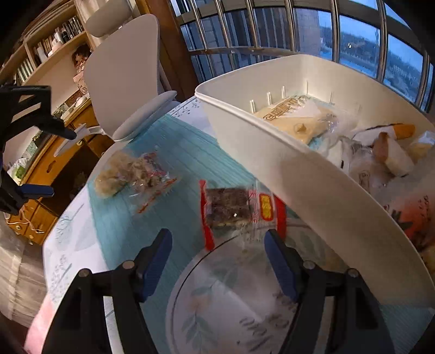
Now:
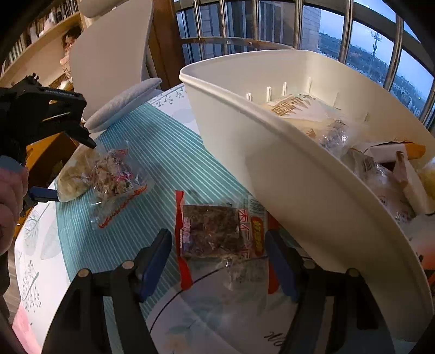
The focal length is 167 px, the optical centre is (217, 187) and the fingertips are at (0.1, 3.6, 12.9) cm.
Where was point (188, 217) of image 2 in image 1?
[209, 196]
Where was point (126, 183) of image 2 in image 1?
[159, 177]
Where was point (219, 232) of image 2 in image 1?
[233, 205]
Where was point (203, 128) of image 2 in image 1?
[217, 133]
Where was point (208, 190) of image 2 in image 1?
[224, 178]
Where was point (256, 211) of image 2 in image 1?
[263, 189]
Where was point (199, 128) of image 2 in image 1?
[214, 132]
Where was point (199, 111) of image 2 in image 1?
[214, 121]
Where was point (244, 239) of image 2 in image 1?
[253, 209]
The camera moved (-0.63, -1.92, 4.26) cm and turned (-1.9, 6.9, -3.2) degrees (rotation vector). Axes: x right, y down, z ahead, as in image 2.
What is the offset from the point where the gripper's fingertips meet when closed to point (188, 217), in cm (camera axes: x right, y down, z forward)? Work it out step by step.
In image 1: (209, 196)
Lens distortion: small
With the camera's turn undone = (209, 196) rotated by (1.9, -6.9, 3.2) degrees = (188, 190)
Shift in y = 190 - 217 = -27 px
Pixels from centre = 190 - 187 = 3 px
Depth = (focal length * move down - pixels from centre * move ahead) / shift = (167 * (-1.92) - 3 * 4.26) / (-27) = (-320.64 - 12.78) / (-27) = -333.42 / (-27) = 12.3 cm
Right of the camera ≈ -2.3 cm
Down from the camera ≈ 2.3 cm
From the fingertips = (right, down, depth) - fingertips = (-2.3, 2.3, 12.3) - (0.1, 3.6, 12.9) = (-2.4, -1.3, -0.6) cm
Would the fingertips close on that exact spot? maybe
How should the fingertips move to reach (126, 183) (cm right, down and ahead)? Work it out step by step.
In image 1: (159, 177)
Lens distortion: large, but it has little effect on this depth
With the camera's turn undone = (159, 177) rotated by (1.9, -6.9, 3.2) degrees = (136, 167)
Shift in y = 167 - 183 = -16 px
Pixels from centre = 167 - 187 = -20 px
Depth = (focal length * move down - pixels from centre * move ahead) / shift = (167 * (-1.92) - (-20) * 4.26) / (-16) = (-320.64 - (-85.2)) / (-16) = -235.44 / (-16) = 14.7 cm
Right of the camera ≈ -9.0 cm
Down from the camera ≈ -0.4 cm
From the fingertips = (right, down, depth) - fingertips = (-9.0, -0.4, 14.7) - (0.1, 3.6, 12.9) = (-9.1, -4.0, 1.8) cm
Would the fingertips close on that exact spot? no
